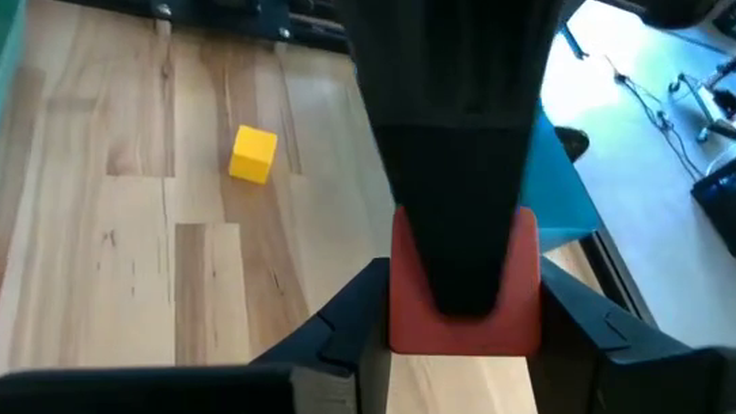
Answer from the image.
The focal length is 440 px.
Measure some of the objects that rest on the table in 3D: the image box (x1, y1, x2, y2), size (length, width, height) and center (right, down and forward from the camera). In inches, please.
- yellow cube: [228, 125, 277, 185], [1.2, 1.2, 1.2], [-3.6, -1.6, 14.3] in

